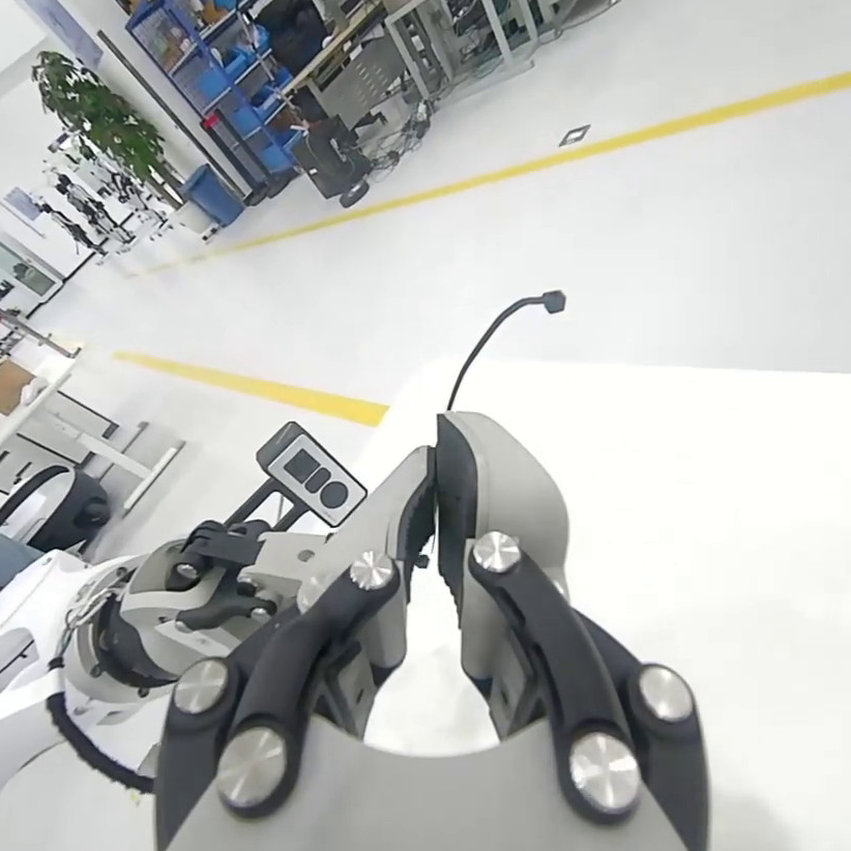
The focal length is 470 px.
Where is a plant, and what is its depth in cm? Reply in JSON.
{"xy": [74, 91], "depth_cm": 400.0}
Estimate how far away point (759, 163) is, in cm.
147.4
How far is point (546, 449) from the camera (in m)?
0.424
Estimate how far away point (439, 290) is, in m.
2.040
